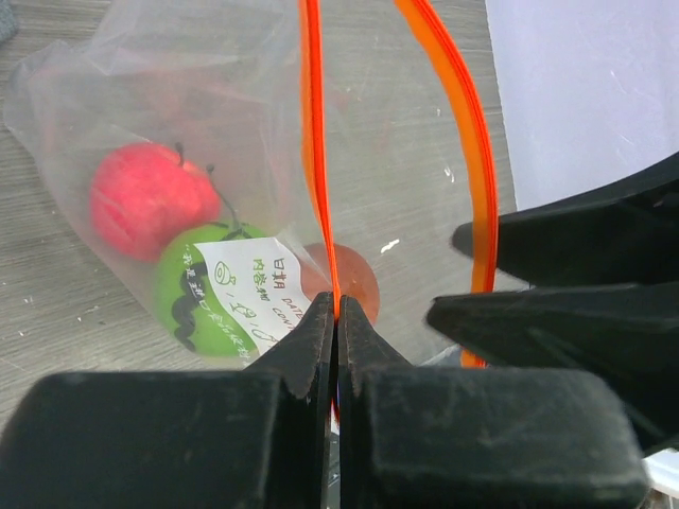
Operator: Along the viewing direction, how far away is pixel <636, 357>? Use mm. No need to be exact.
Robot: 119 millimeters
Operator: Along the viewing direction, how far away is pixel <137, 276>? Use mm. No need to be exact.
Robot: 321 millimeters
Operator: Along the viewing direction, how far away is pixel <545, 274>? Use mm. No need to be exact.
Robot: 189 millimeters
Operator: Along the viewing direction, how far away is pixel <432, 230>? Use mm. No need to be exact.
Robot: 528 millimeters
